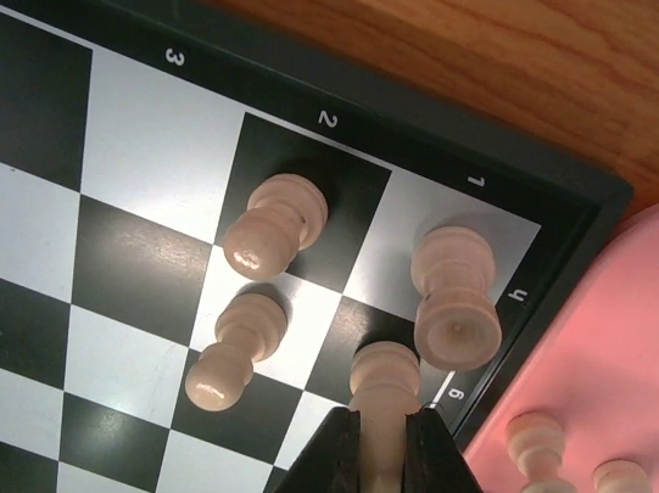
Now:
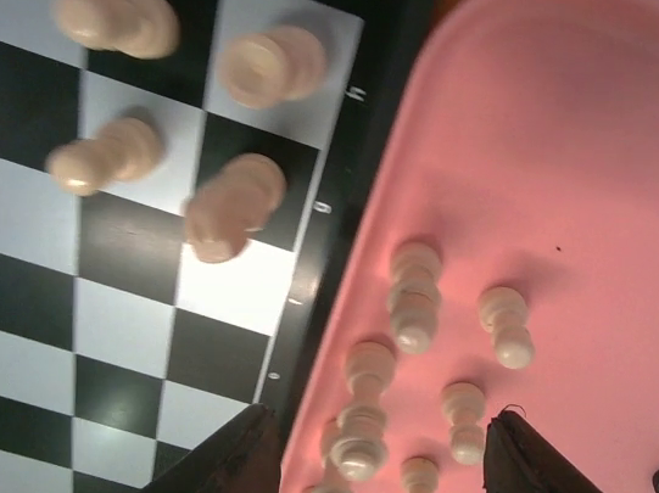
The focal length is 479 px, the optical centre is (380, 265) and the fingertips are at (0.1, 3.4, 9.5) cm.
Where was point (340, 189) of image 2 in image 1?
[478, 376]
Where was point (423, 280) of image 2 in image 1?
[562, 482]
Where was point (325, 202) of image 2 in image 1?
[459, 389]
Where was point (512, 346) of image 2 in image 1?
out of view
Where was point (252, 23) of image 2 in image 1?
[416, 219]
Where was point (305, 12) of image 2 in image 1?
[476, 214]
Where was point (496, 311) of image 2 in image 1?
out of view
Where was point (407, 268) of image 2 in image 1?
[535, 452]
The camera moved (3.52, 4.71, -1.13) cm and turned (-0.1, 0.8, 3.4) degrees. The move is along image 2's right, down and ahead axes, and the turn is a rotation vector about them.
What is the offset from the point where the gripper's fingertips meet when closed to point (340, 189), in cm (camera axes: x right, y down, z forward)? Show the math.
Match in image 1: (478, 376)
Lens distortion: small
Corrected for the turn = (478, 376) rotated by (0.1, -0.8, -3.4) degrees = (477, 369)
Shift in y = 369 - 189 = 180 px
Pixels from centre = 369 - 265 = 104 px
Depth = (focal length · move down - pixels from centre · move ahead) / shift = (479 · 4.71 - 104 · (-1.13)) / 180 = (2256.09 - (-117.52)) / 180 = 2373.61 / 180 = 13.2 cm
Right of the camera = (x - centre x) · depth / focal length = (340 - 380) · 13.2 / 479 = -1.1 cm
Down from the camera = (y - centre y) · depth / focal length = (189 - 265) · 13.2 / 479 = -2.1 cm
Offset = (right, down, depth) - fingertips = (-1.1, -2.1, 13.2) - (0.1, 3.4, 9.5) = (-1.2, -5.5, 3.7) cm
Between the fingers? no
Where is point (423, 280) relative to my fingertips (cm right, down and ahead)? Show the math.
Match in image 1: (562, 482)
Lens distortion: small
Corrected for the turn = (562, 482) rotated by (0.1, -0.8, -3.4) degrees = (567, 469)
Shift in y = 469 - 280 = 189 px
Pixels from centre = 469 - 265 = 204 px
Depth = (focal length · move down - pixels from centre · move ahead) / shift = (479 · 4.71 - 204 · (-1.13)) / 189 = (2256.09 - (-230.52)) / 189 = 2486.61 / 189 = 13.2 cm
Right of the camera = (x - centre x) · depth / focal length = (423 - 380) · 13.2 / 479 = 1.2 cm
Down from the camera = (y - centre y) · depth / focal length = (280 - 265) · 13.2 / 479 = 0.4 cm
Offset = (right, down, depth) - fingertips = (1.2, 0.4, 13.2) - (0.1, 3.4, 9.5) = (1.1, -3.0, 3.7) cm
Between the fingers? no
